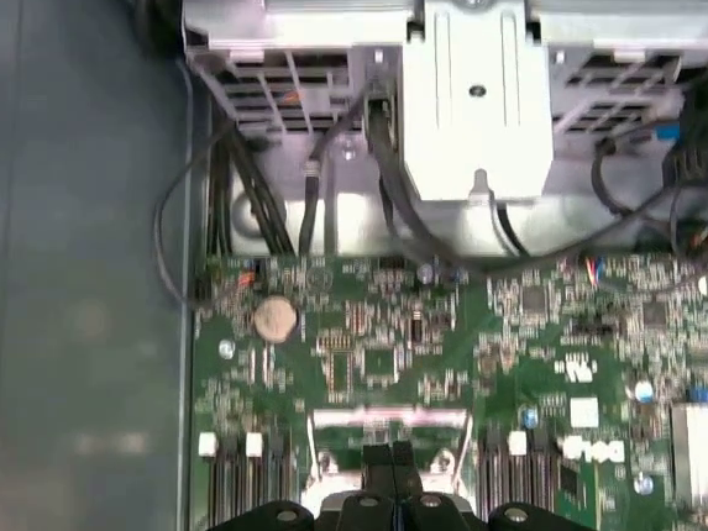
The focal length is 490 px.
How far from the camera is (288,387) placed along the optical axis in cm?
23.1

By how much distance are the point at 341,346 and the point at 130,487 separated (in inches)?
4.03

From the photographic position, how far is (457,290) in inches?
9.21

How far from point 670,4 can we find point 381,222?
0.145 m

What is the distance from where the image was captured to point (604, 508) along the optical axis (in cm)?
22.4

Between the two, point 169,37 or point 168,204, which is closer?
point 169,37

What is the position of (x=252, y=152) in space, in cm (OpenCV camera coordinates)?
(-5.3, -6.0, 26.0)

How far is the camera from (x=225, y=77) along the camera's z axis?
18.8 centimetres

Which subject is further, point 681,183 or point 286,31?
point 681,183

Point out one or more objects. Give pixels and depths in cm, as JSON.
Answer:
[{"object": "metal drive cage", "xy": [475, 100], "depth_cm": 15.8}]

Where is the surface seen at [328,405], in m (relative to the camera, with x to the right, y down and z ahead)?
(-0.012, 0.066, 0.230)

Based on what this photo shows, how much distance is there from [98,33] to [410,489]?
0.544 ft

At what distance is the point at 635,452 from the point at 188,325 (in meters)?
0.218

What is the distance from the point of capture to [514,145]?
0.512 feet

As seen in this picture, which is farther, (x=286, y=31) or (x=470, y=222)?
(x=470, y=222)

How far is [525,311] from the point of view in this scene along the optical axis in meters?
0.233

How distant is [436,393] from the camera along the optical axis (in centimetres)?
23.0

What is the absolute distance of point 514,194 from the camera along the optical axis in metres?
0.155
